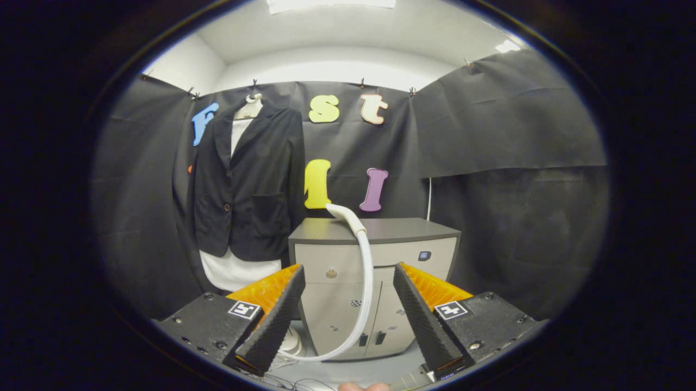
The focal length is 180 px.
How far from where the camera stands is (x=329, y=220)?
0.670m

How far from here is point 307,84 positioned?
0.889m

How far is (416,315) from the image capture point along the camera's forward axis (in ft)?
0.263

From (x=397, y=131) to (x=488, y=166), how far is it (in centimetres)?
62.8

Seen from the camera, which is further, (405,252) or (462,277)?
(462,277)

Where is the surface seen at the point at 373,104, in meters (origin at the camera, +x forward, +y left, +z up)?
(0.968, -0.135, 0.716)

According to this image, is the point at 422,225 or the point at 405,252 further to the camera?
the point at 422,225

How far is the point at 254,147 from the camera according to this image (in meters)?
0.482

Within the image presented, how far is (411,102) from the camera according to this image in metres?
1.013

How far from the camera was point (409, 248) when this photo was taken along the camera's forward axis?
0.467m

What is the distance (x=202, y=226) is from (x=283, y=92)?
100.0 centimetres

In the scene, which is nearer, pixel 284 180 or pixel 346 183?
pixel 284 180

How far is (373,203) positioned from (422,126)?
0.650 m

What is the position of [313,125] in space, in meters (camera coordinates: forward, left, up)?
(0.928, 0.227, 0.517)

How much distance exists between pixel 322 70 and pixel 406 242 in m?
1.314

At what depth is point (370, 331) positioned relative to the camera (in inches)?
19.13

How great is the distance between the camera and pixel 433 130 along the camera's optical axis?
882 mm
